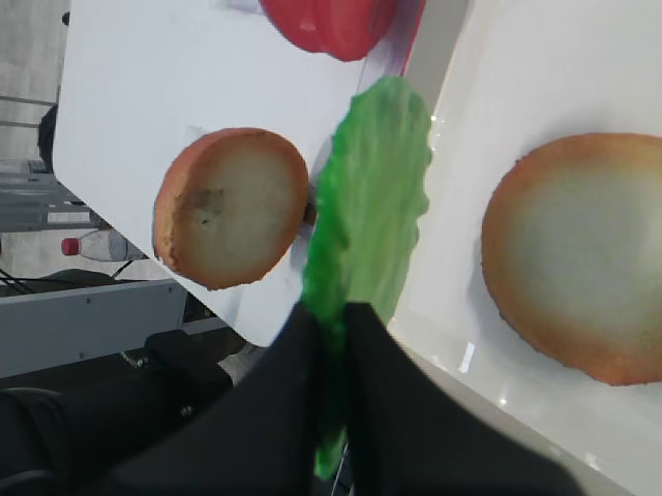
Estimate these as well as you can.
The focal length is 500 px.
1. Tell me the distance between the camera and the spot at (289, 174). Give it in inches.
11.5 in.
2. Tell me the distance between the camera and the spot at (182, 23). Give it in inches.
16.1 in.
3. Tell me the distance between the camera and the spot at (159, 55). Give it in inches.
17.0 in.
